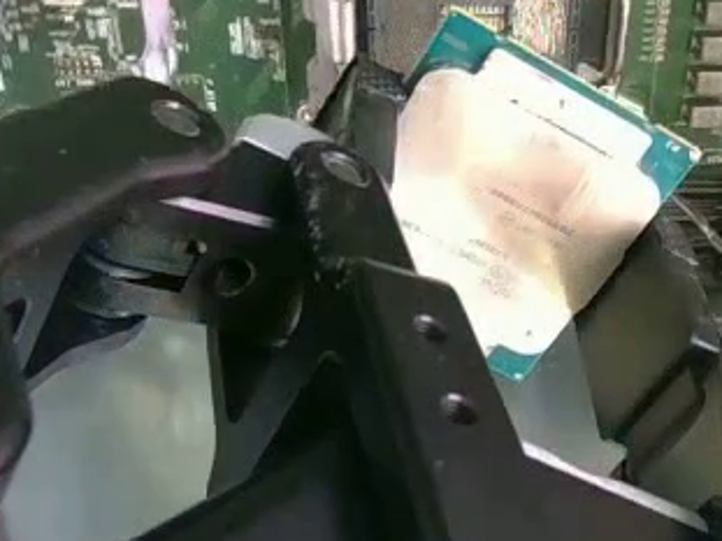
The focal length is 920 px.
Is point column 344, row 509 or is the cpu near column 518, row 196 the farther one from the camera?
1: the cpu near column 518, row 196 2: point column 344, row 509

1: the cpu near column 518, row 196

